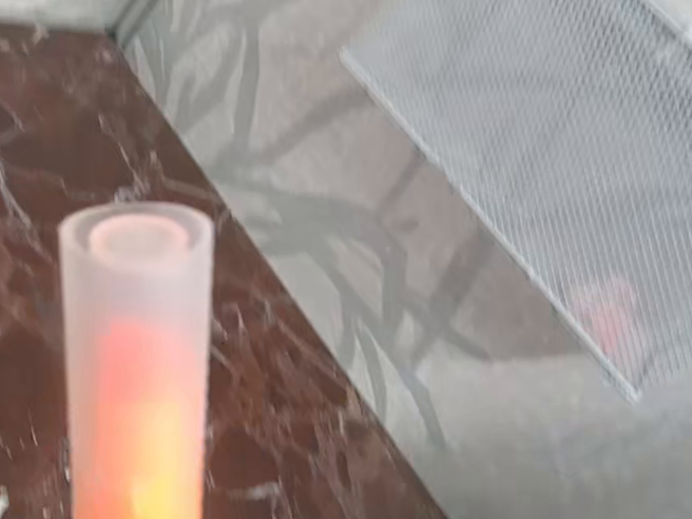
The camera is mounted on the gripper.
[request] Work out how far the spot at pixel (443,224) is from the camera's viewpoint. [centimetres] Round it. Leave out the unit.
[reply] 75
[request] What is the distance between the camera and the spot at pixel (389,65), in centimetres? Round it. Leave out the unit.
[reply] 67
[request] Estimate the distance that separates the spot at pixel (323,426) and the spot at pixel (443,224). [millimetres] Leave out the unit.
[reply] 229
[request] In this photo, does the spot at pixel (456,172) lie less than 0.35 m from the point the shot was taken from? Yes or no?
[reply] no
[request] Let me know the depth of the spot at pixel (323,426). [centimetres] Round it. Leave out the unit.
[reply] 65
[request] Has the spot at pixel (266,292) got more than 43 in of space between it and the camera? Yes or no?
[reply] no
